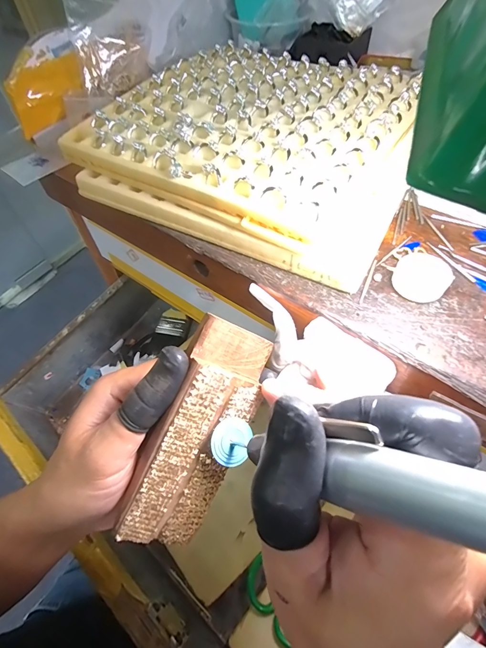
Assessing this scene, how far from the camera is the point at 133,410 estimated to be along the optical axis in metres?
0.17

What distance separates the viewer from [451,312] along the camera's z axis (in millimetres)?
205

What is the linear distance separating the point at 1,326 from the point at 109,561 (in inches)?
54.39

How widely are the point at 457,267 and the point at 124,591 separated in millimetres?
376

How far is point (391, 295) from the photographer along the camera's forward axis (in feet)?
0.71

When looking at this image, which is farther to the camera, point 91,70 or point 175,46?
point 175,46

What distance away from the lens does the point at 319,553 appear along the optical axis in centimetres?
11.0

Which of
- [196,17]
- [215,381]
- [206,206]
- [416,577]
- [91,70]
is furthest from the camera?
[196,17]

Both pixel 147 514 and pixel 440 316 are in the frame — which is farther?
pixel 440 316

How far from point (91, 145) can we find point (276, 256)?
198mm

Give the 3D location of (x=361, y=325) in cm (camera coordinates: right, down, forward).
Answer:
(7.4, 0.1, 20.4)

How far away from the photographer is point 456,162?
3.21 inches

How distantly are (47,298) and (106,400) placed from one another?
4.852 ft

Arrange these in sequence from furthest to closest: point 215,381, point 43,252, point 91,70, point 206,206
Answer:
point 43,252 → point 91,70 → point 206,206 → point 215,381

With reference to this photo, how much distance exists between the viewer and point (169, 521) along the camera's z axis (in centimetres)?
18.6

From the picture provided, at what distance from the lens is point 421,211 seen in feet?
0.85

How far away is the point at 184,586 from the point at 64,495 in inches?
10.76

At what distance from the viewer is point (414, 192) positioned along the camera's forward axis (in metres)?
0.27

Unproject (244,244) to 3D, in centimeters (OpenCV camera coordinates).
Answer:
(0.1, -5.8, 23.6)

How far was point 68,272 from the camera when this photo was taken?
149.8 centimetres

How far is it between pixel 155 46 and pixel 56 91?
0.456ft

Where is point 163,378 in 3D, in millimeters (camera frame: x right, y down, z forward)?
(-42, 29, 173)

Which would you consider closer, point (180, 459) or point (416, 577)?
point (416, 577)
